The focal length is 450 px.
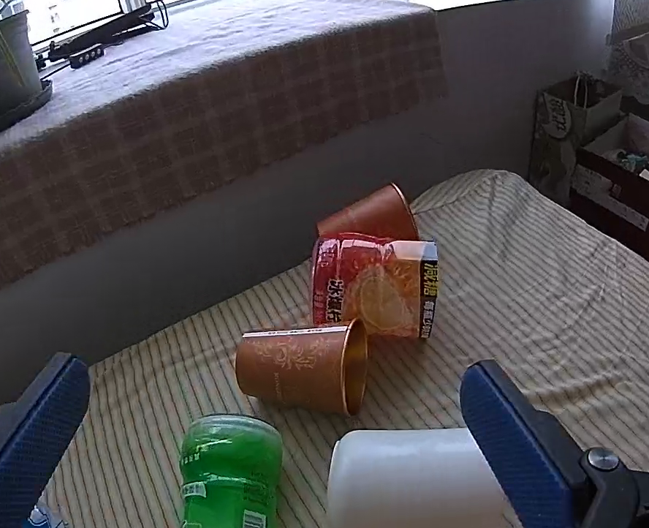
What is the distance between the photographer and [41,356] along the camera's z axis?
434 mm

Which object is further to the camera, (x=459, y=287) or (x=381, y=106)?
(x=381, y=106)

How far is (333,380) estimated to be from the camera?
28.0 centimetres

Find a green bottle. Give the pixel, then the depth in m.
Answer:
(232,510), 0.217 m

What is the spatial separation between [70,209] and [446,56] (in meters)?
0.518

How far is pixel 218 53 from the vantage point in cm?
43.0

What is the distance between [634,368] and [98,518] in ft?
1.408

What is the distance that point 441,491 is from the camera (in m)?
0.206

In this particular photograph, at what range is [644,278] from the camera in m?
0.373

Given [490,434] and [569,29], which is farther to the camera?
[569,29]

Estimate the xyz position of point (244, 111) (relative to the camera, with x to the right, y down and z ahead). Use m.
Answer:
(-0.081, -0.158, 0.444)

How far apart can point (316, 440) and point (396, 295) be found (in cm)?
11.9

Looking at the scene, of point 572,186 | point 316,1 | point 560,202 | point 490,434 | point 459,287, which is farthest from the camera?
point 560,202

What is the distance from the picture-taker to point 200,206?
0.470m

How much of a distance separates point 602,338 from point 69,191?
1.654 ft

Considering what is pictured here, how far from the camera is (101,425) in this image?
321 mm

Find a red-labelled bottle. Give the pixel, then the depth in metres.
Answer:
[371,290], 0.325 metres

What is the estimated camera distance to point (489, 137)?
0.718 metres

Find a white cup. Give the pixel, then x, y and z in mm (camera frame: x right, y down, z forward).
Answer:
(415, 488), at (49, 115, 209)

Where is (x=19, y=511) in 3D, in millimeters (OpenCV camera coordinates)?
(-58, 51, 65)
